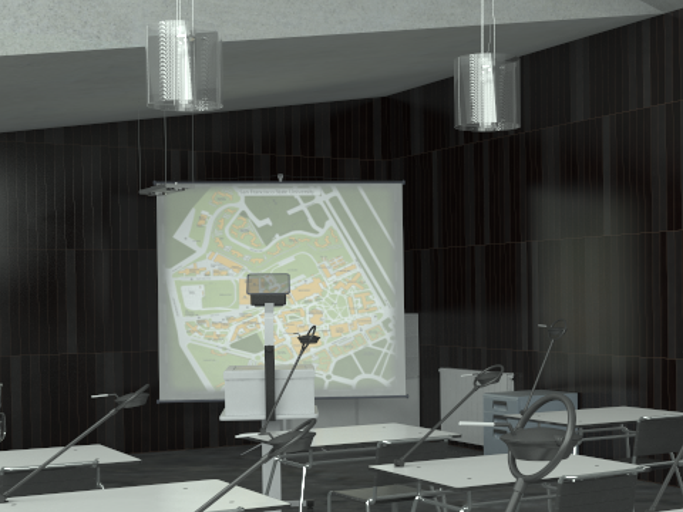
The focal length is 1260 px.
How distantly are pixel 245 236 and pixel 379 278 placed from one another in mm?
1145

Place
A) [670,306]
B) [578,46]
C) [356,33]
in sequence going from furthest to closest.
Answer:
[578,46] > [670,306] > [356,33]

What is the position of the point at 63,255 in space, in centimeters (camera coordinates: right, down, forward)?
(-230, 0, 1076)

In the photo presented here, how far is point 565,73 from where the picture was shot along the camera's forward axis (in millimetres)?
9601

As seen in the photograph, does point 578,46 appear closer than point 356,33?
No

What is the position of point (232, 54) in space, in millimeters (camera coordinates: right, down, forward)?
(-648, -1209, 7751)

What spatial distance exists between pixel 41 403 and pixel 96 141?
2241 mm

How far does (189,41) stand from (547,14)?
3.08 metres

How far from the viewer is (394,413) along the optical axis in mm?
11424

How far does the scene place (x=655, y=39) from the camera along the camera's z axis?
28.5 feet

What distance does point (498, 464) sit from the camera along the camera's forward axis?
16.5ft

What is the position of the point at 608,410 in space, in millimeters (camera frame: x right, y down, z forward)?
(1557, 901, 7245)

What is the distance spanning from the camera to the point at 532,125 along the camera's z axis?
997 centimetres

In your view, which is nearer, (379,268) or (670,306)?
(670,306)

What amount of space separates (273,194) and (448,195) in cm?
162

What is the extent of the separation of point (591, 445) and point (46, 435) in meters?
4.52

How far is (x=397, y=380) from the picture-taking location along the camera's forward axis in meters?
10.4

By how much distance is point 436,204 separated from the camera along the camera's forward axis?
37.1ft

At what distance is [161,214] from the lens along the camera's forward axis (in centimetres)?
1044

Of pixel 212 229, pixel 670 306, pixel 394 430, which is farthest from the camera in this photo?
pixel 212 229

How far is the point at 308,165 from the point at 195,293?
199 cm

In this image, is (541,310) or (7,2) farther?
(541,310)

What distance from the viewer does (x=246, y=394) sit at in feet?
23.5
